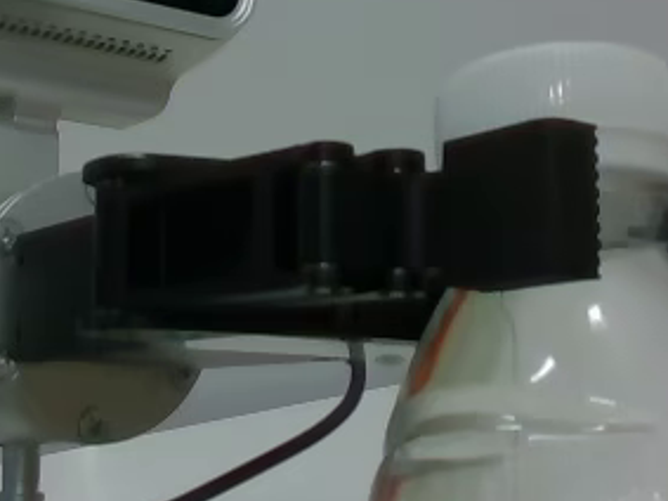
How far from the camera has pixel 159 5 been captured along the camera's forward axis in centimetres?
31.5

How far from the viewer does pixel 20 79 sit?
32.6 centimetres

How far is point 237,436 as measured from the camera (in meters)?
0.761

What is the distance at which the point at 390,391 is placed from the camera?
0.797m

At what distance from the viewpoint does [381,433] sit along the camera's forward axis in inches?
29.16

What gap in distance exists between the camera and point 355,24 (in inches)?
30.28

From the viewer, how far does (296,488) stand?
68.5 centimetres

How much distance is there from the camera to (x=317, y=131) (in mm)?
779

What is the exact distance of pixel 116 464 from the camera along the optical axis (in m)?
0.742
